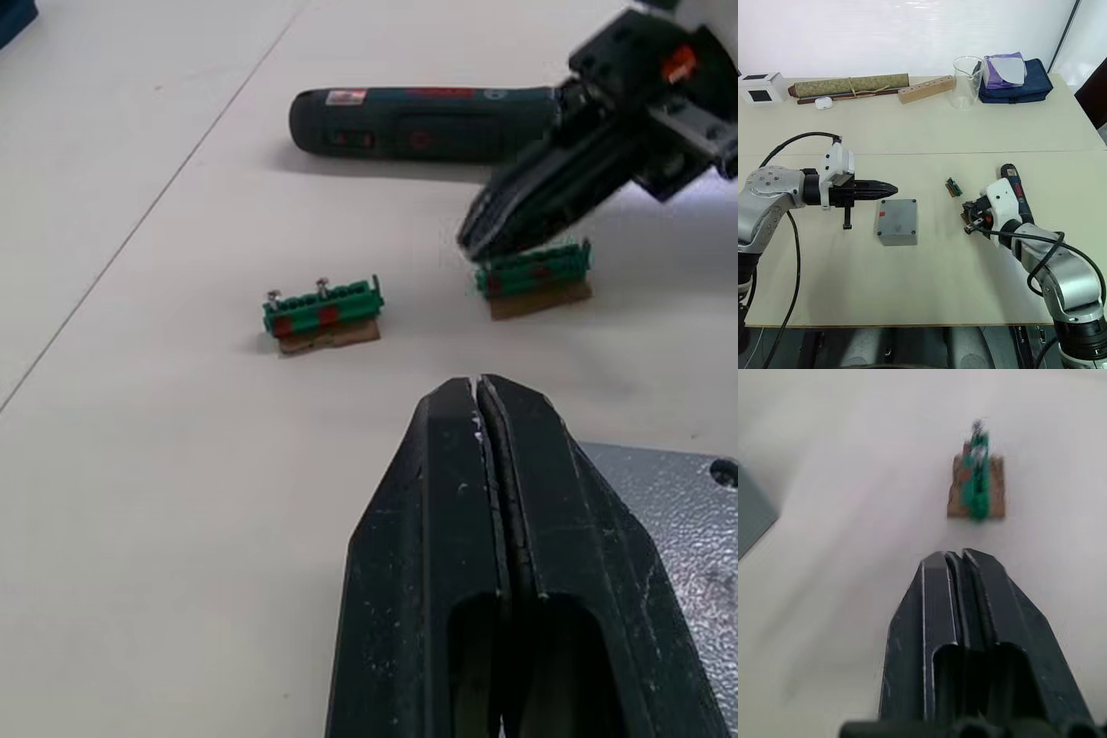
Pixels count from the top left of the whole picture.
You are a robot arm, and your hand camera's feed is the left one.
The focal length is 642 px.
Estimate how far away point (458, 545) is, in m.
0.06
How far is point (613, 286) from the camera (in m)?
0.26
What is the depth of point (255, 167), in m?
0.35
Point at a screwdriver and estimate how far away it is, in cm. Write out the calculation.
Position in the image: (422, 122)
Endpoints: (422, 88), (422, 161)
Span in pixels = 161 − 88 = 73 px
Real span ≈ 3.6 cm
Distance = focal length × real span / span in pixels = 642 × 3.6 / 73 = 31.7 cm
